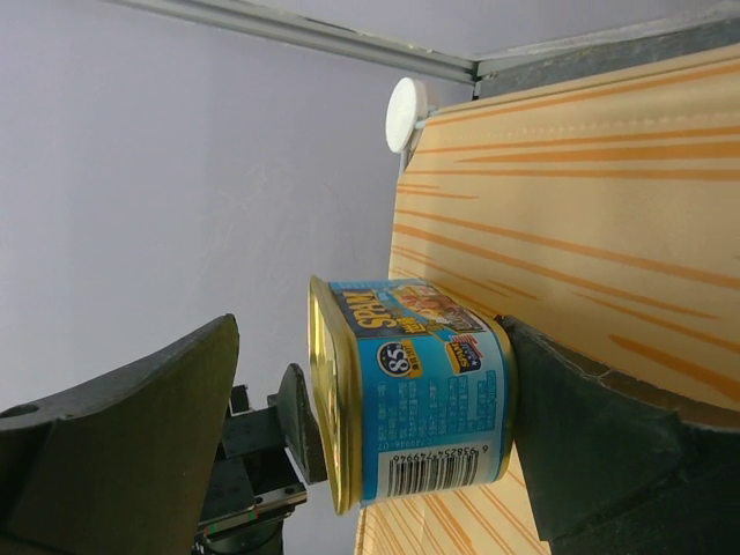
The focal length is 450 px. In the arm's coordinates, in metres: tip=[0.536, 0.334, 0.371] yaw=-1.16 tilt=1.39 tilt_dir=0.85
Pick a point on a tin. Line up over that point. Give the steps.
Tin: pixel (414, 372)
Spot straight below the gripper: (472, 334)
Gap right in the picture ≈ 0.039 m (as if seen from straight overhead; perspective puts the point's pixel left of the landing spot)
Gap up in the picture ≈ -0.015 m
Picture right, in the arm's axes = (cos(yaw), sin(yaw)) = (cos(-1.16), sin(-1.16)) = (0.399, -0.917)
Picture up, in the arm's axes = (-sin(yaw), cos(yaw)) = (0.917, 0.399)
Move = gap right * picture right + gap up * picture up = 0.039 * (0.399, -0.917) + (-0.015) * (0.917, 0.399) = (0.002, -0.042) m
New position = tip + move = (0.536, 0.334) + (0.002, -0.042) = (0.538, 0.292) m
Distance to move = sqrt(0.002^2 + (-0.042)^2) = 0.042 m
Already lined up (within 0.02 m)? 0.042 >= 0.02, so no
